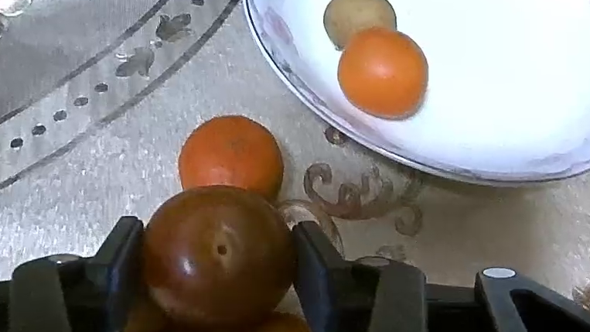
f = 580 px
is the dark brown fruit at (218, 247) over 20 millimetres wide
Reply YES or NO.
YES
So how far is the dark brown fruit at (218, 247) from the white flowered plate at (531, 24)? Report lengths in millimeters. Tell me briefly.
It's about 192 millimetres.
